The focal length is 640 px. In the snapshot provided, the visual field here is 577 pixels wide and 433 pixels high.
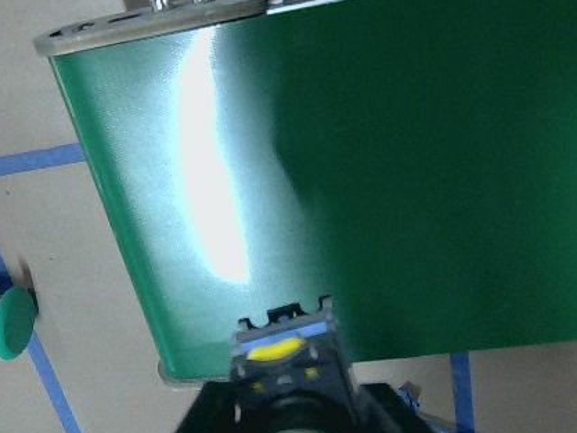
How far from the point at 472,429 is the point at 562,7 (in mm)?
271

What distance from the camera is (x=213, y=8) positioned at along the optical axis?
0.201 meters

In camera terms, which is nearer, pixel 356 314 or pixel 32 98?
pixel 356 314

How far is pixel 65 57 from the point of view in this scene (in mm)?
211

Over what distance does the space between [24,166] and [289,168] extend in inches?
6.18

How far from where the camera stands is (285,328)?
16.5 cm

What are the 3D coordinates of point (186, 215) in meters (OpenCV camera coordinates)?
(-0.039, -0.001, 0.240)

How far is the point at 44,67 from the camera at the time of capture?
0.934 feet

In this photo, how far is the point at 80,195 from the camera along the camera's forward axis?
320mm

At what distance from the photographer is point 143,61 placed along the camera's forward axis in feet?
0.689

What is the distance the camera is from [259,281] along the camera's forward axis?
0.254m

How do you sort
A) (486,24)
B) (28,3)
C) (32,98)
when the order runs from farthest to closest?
(32,98) > (28,3) > (486,24)

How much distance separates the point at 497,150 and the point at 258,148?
0.082 metres

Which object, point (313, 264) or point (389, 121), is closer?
point (389, 121)

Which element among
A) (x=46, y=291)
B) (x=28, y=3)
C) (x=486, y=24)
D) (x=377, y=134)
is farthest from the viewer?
(x=46, y=291)

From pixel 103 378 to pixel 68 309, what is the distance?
0.174 feet

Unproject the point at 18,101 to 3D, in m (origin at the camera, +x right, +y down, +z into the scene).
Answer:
(-0.128, -0.054, 0.294)

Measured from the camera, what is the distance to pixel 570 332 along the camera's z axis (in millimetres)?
259

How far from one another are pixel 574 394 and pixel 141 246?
0.265 meters

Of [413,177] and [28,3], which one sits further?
[28,3]

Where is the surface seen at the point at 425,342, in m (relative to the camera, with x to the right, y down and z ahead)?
(0.055, 0.050, 0.265)

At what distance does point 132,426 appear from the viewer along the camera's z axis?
404 mm
